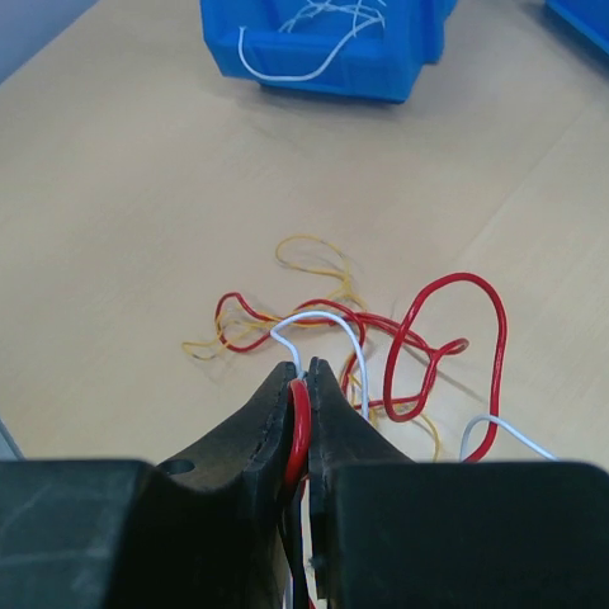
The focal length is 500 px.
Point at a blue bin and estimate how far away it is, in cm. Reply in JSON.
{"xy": [378, 64], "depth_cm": 30.6}
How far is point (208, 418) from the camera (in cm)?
28.7
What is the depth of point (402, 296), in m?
0.29
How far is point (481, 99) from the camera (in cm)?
33.6
